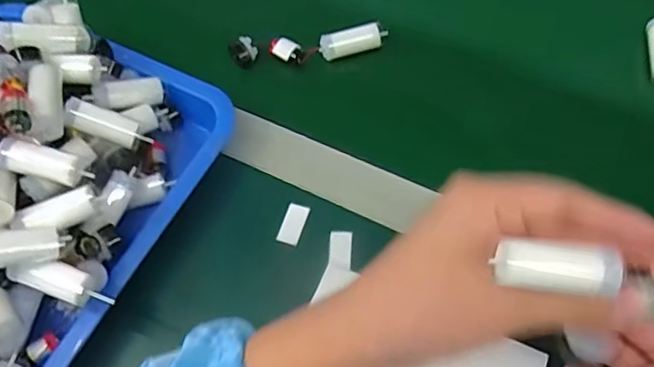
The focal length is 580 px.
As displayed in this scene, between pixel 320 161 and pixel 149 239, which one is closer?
pixel 149 239

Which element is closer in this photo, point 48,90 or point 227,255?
point 48,90

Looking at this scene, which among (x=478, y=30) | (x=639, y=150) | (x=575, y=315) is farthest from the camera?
(x=478, y=30)

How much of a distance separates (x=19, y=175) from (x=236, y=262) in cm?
15.3

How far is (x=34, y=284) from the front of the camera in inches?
13.77

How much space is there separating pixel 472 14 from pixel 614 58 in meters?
0.15

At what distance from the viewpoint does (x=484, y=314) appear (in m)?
0.26

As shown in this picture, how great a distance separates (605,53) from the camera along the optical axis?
598 mm

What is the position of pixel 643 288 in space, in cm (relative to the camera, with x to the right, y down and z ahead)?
(14.2, 4.7, 26.2)

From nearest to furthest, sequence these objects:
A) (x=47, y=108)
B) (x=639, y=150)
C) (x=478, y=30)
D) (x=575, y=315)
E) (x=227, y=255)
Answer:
(x=575, y=315)
(x=47, y=108)
(x=227, y=255)
(x=639, y=150)
(x=478, y=30)

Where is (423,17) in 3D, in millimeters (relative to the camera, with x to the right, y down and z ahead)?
(110, -189, 666)

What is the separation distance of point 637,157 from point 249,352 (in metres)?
0.46

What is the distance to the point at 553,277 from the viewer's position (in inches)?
9.49

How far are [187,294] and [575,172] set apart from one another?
41.8cm

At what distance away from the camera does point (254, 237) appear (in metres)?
0.42

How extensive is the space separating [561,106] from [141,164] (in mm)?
434

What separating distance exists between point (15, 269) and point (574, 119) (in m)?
0.53

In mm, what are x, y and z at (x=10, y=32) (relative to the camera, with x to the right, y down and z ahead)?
(-212, -101, 393)

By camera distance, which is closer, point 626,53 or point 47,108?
point 47,108

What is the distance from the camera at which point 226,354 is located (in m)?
0.28

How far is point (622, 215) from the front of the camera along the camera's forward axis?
0.864 feet

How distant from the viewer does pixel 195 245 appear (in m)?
0.41

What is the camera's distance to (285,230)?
423 millimetres
